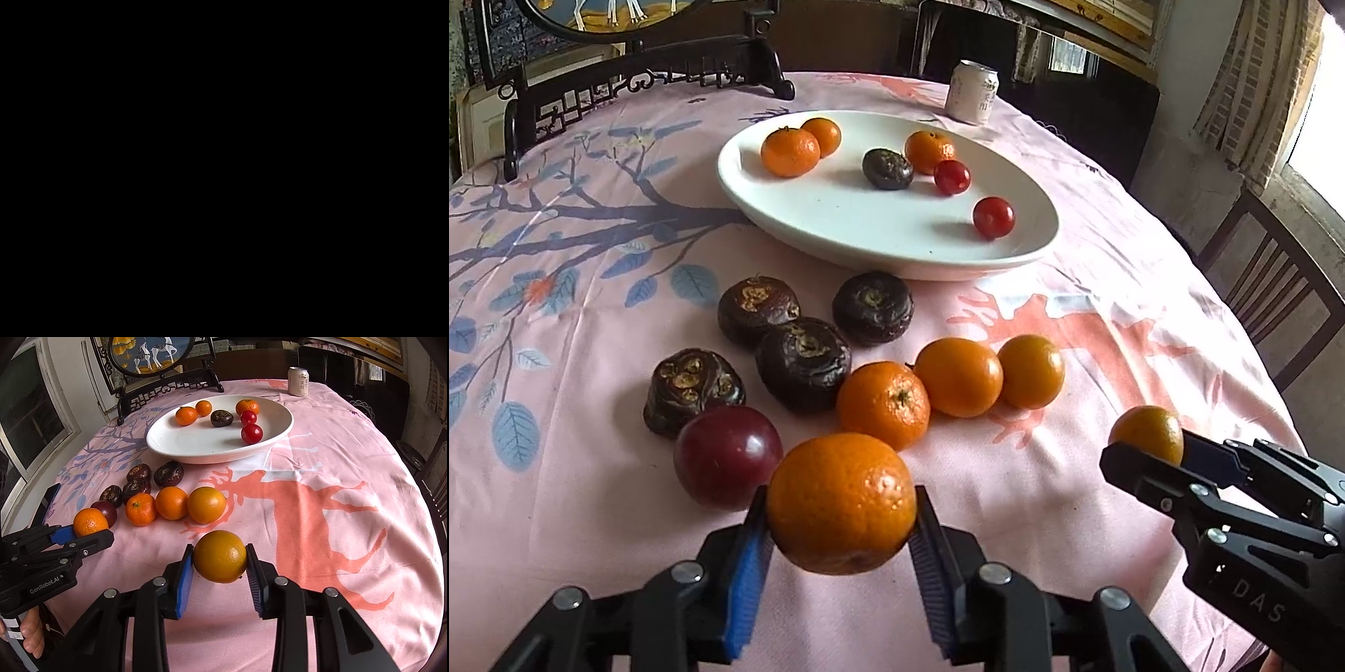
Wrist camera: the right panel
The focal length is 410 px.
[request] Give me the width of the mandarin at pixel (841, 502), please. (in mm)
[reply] ~38 mm
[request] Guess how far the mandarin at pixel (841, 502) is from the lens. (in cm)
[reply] ~9.3 cm
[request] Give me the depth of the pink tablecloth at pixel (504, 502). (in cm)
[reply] ~13.3 cm
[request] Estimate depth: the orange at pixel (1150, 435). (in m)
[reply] ~0.131 m
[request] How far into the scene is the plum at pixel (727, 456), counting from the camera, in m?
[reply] ~0.130 m
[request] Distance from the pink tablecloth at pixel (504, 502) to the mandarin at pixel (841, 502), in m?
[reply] ~0.155 m
